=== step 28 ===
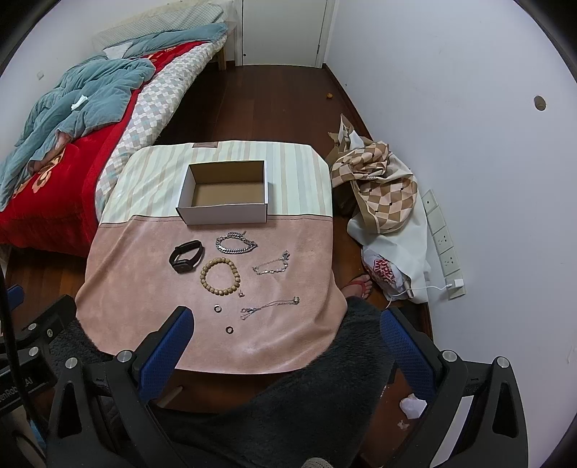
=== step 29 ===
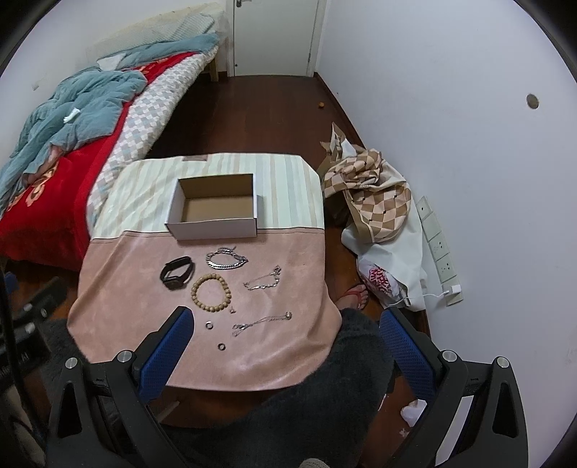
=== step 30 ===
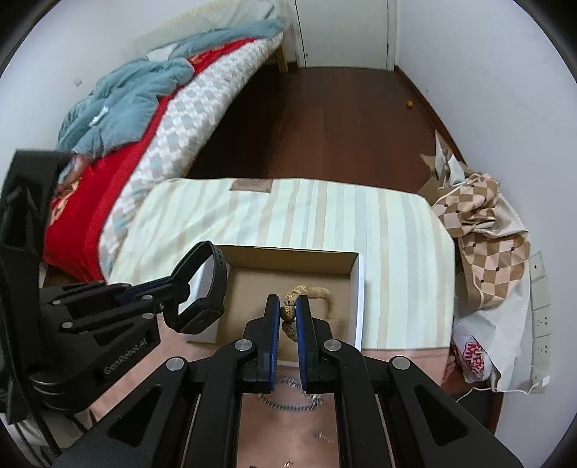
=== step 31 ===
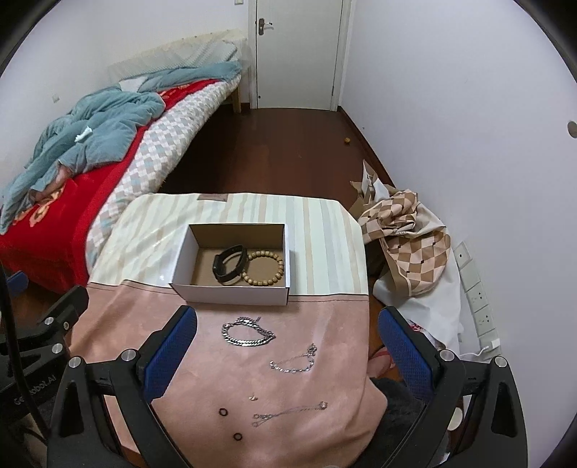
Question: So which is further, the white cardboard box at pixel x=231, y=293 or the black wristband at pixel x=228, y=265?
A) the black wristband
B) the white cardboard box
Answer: A

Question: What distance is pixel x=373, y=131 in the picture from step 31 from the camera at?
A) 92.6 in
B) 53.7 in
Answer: B

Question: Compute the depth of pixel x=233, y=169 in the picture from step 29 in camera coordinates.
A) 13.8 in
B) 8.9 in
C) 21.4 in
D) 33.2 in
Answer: C

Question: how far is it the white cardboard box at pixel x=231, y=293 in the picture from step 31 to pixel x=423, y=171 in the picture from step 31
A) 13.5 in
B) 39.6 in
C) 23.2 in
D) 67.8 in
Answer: B

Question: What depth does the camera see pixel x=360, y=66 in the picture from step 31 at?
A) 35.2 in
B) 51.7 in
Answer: B

